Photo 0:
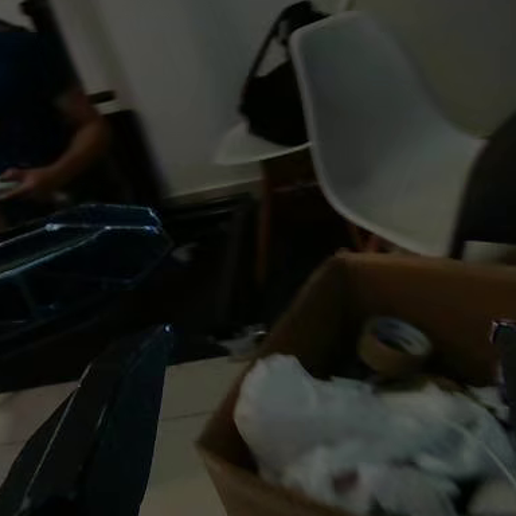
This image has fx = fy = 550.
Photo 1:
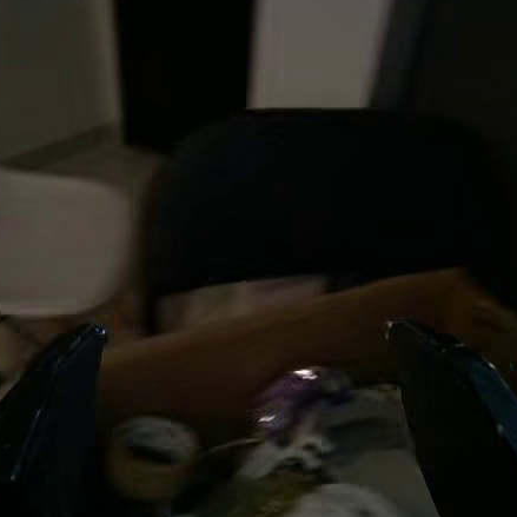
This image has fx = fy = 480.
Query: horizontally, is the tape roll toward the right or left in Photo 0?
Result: right
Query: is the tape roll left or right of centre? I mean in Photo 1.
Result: left
